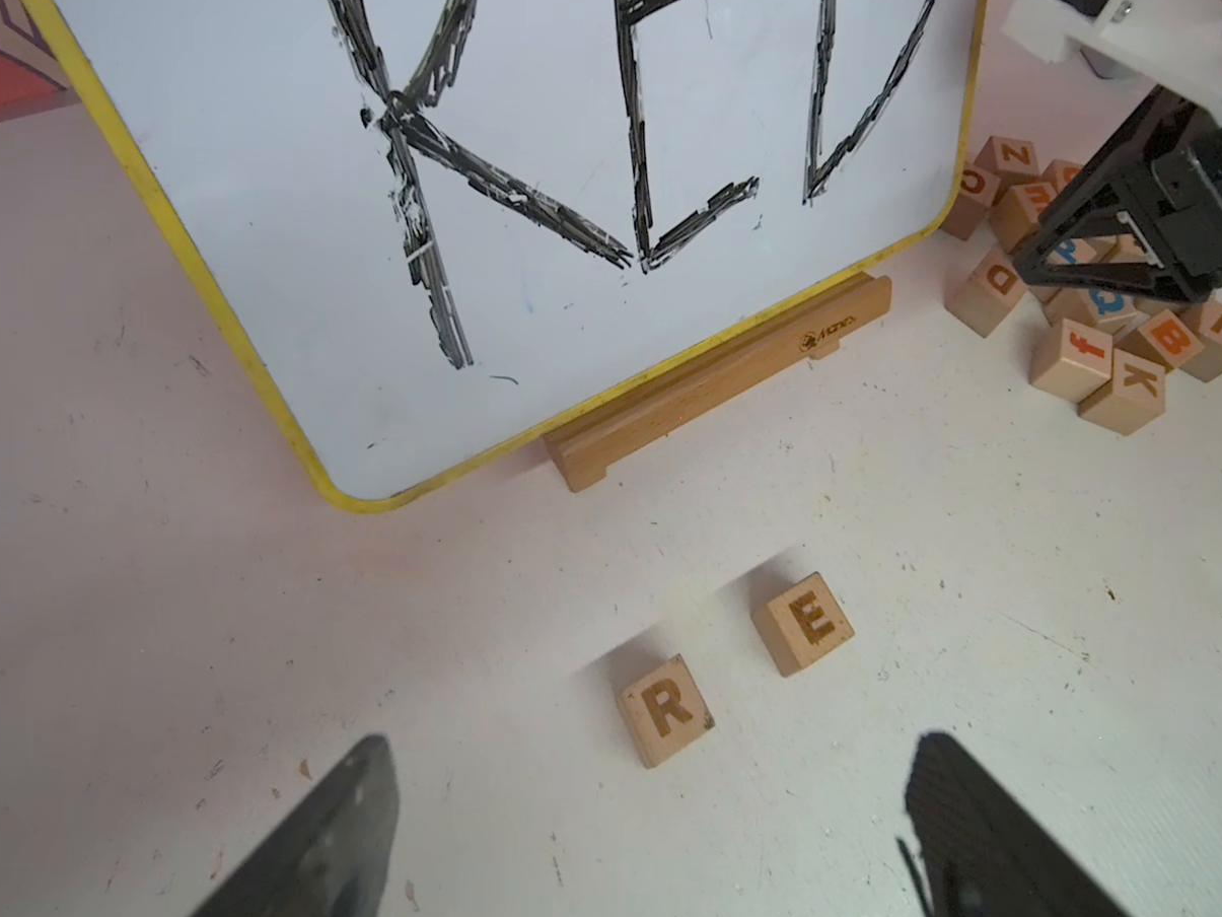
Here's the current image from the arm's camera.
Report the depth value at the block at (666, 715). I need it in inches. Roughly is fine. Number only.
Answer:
11
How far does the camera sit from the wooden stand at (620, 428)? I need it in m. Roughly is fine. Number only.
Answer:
0.30
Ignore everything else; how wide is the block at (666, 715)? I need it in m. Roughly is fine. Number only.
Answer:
0.03
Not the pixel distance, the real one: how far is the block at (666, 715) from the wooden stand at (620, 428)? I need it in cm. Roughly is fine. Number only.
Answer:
11
